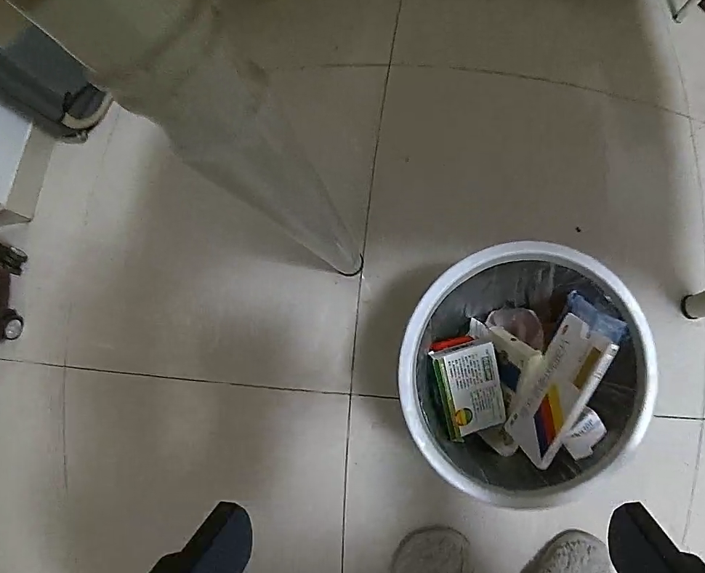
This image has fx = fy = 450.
| green-edged medicine box position in the image | <472, 385> |
| round white trash bin position in the image | <429, 447> |
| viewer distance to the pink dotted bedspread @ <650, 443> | no pink dotted bedspread in view |
